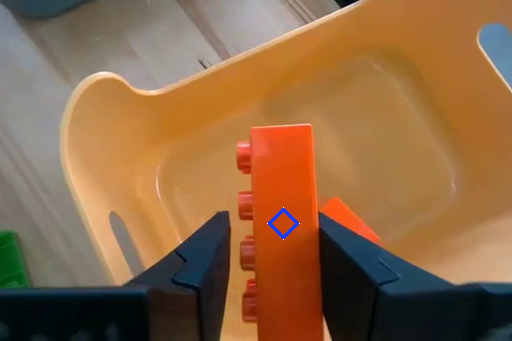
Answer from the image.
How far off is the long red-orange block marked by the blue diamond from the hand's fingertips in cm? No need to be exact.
2 cm.
